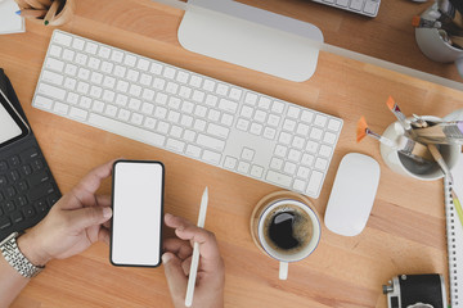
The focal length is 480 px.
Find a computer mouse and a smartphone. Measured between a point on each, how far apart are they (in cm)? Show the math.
Computer mouse: at (353, 194), depth ≈ 64.4 cm
Smartphone: at (136, 213), depth ≈ 62.8 cm
Offset across the image ≈ 29.2 cm
Depth offset = 64.4 - 62.8 = 1.6 cm
Straight-line distance = √(offset across the image² + depth offset²) = √(29.2² + 1.6²) = 29.2 cm
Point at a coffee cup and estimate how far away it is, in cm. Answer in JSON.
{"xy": [286, 229], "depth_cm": 64.4}
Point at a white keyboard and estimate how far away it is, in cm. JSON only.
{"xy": [187, 114], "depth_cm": 65.5}
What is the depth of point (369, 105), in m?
0.662
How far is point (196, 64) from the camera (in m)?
0.671
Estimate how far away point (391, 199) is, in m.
0.655
